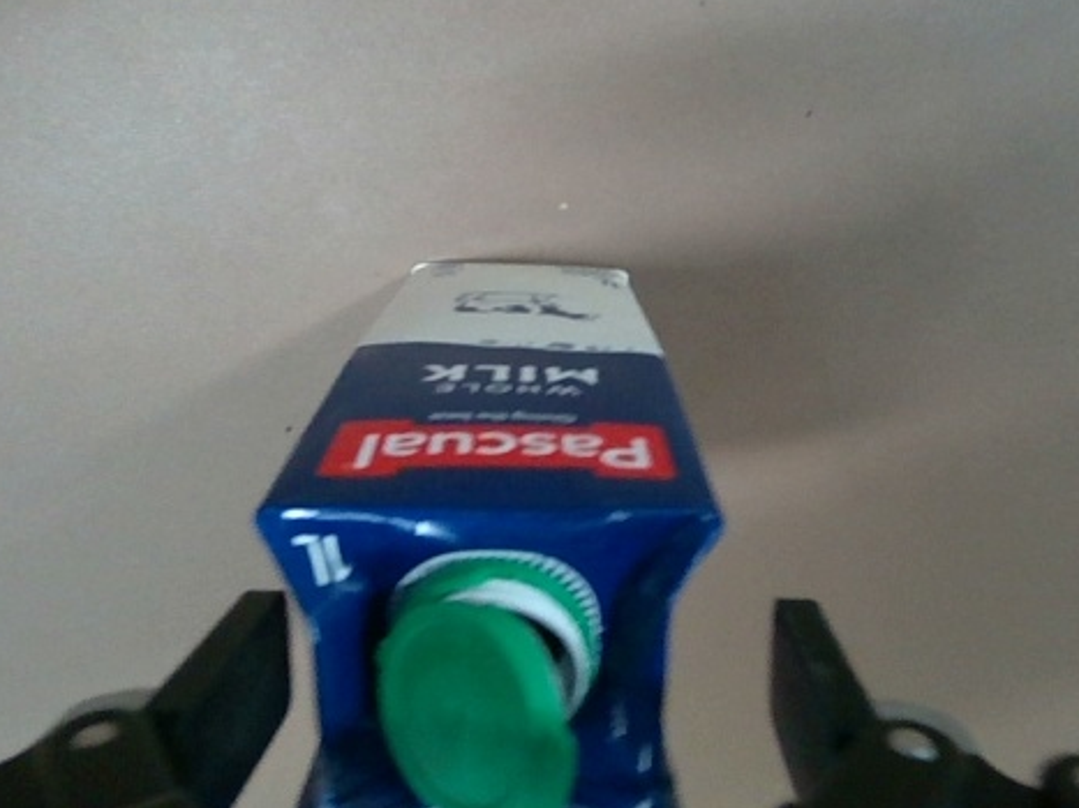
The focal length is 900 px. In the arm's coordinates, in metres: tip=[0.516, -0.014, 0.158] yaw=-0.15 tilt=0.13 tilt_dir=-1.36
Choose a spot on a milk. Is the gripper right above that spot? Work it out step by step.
Milk: pixel (500, 444)
Where the gripper would land: (530, 652)
Offset right in the image ≈ -0.004 m
Offset up in the image ≈ 0.041 m
Image right, in the arm's axes = (cos(yaw), sin(yaw)) = (cos(-0.15), sin(-0.15)) = (0.989, -0.149)
Image up, in the arm's axes = (-sin(yaw), cos(yaw)) = (0.149, 0.989)
Move = offset right × image right + offset up × image up = -0.004 × (0.989, -0.149) + 0.041 × (0.149, 0.989) = (0.002, 0.041) m
Target = tip + move = (0.516, -0.014) + (0.002, 0.041) = (0.518, 0.027) m
Length of the move = √(0.002² + 0.041²) = 0.041 m
Lined up (within 0.02 m)? 0.041 ≥ 0.02, so no
